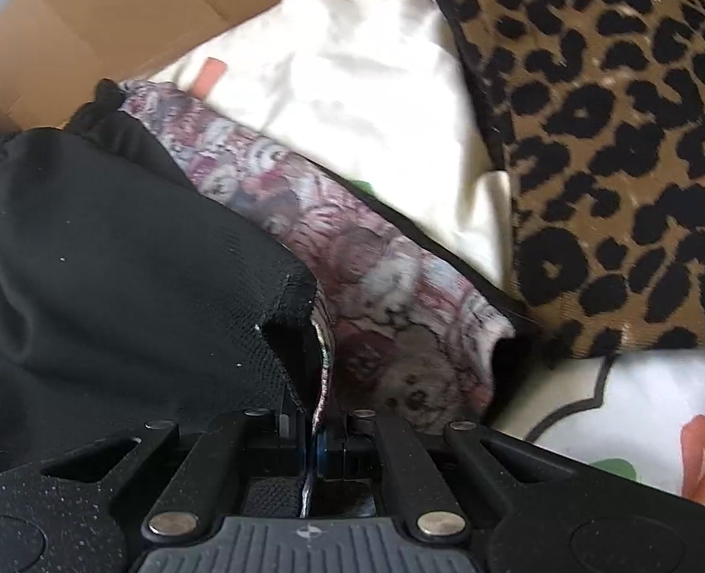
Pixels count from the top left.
**Question:** Can you measure the spot at (105,229) to the spot at (570,434)? Measure in millimetres. Just the number.
**Answer:** 213

**Question:** Which is the far one, the spot at (570,434) or the spot at (320,251)?
**Answer:** spot at (320,251)

**Question:** Need depth of the spot at (484,306) from the camera. Measure in millimetres. Just the number.
**Answer:** 146

